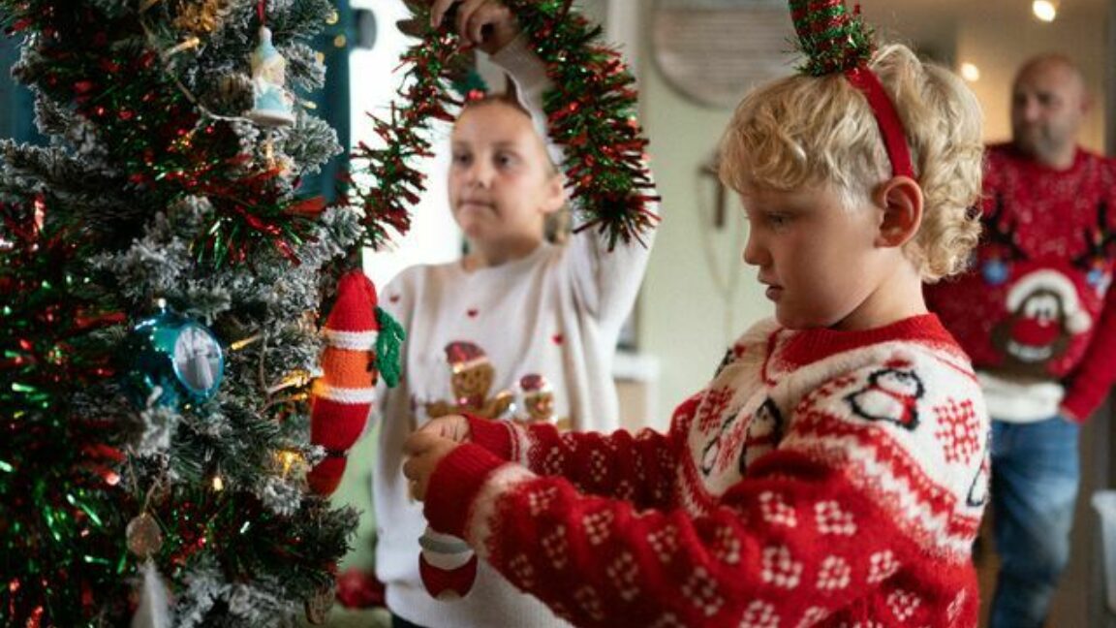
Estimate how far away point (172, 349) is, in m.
0.87
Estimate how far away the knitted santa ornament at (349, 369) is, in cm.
105.2
